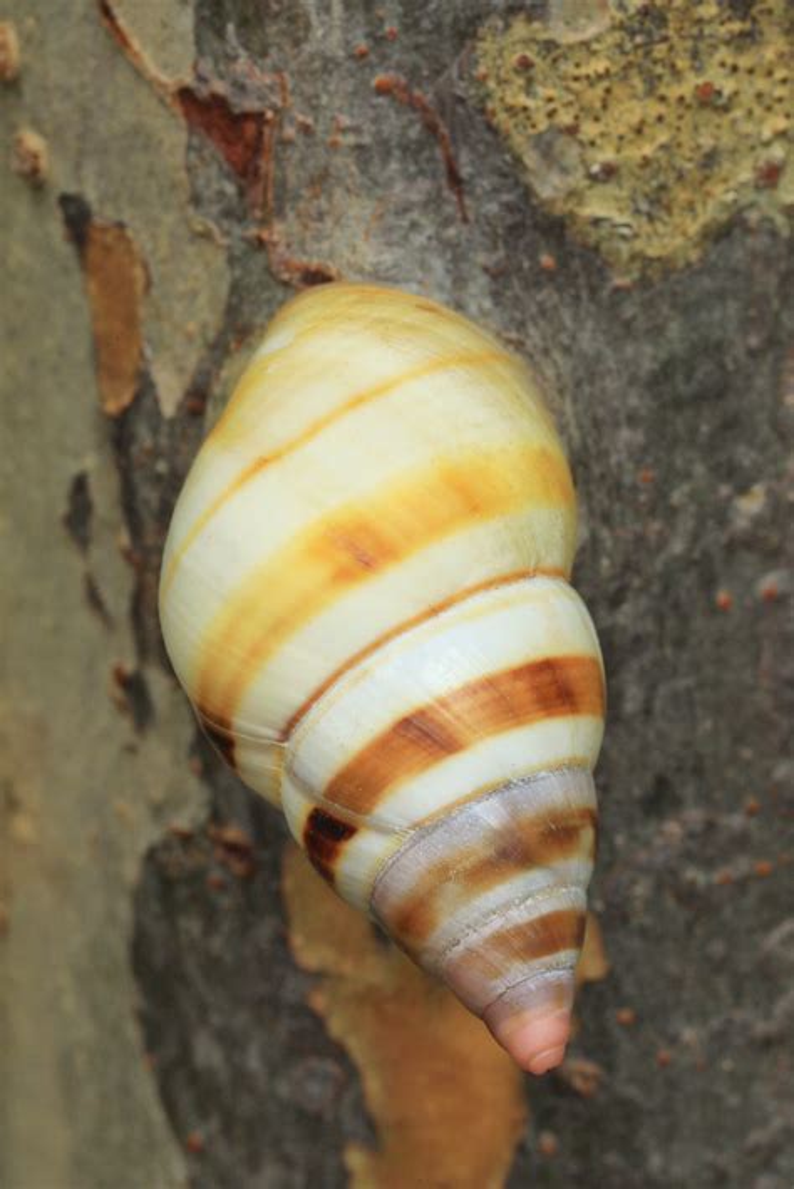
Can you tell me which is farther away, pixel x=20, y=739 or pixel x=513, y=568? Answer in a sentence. Seen from the camera, of pixel x=20, y=739 and pixel x=513, y=568 the further one is pixel x=20, y=739.
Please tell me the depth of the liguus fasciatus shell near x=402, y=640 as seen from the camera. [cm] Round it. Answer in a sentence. From the lens, the liguus fasciatus shell near x=402, y=640 is about 13 cm away.
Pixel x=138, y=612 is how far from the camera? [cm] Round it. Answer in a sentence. Pixel x=138, y=612 lies at roughly 17 cm from the camera.
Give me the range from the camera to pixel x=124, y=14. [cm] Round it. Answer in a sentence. The estimated depth of pixel x=124, y=14 from the camera is 15 cm.
